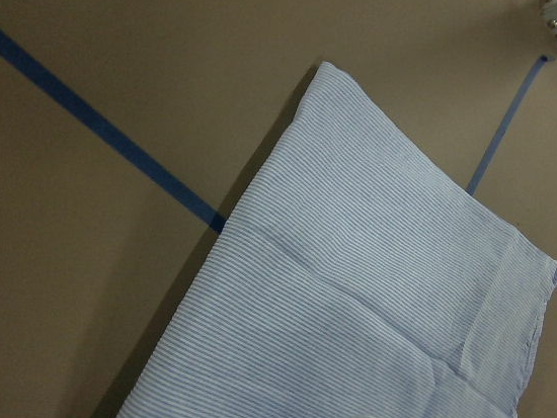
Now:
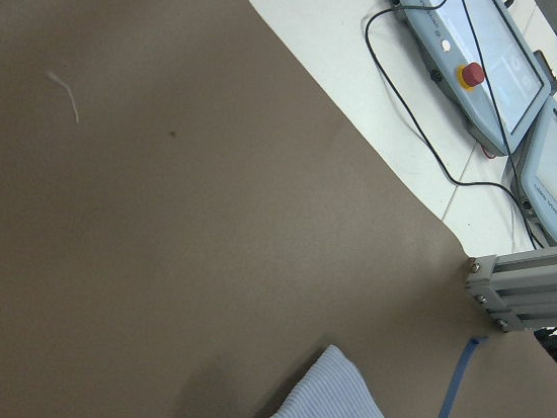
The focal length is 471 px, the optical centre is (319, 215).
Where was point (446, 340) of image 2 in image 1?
[521, 51]
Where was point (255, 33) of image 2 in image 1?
out of view
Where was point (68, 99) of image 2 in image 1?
out of view
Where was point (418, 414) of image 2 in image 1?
[496, 96]
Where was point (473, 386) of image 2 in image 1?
[538, 92]
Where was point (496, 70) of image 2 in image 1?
out of view
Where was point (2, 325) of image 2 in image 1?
out of view
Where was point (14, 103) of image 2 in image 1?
out of view
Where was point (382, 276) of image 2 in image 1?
out of view
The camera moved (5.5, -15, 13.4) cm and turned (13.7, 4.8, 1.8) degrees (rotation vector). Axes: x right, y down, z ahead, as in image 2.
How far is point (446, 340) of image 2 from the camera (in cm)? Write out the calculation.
In image 1: (521, 51)
Lens distortion: small
Without the rotation = (521, 51) rotated by (-13.7, -4.8, -1.8) degrees = (464, 168)
Disparity in y = 168 - 340 = -172 px
Pixels from centre = 168 - 215 = -47 px
Depth = (focal length * move down - pixels from centre * move ahead) / disparity = (471 * (-15) - (-47) * 13.4) / (-172) = (-7065 - (-629.8)) / (-172) = -6435.2 / (-172) = 37.4 cm
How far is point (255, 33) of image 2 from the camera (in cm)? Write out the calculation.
In image 1: out of view, so can't triangulate
Depth ~ 32.4 cm
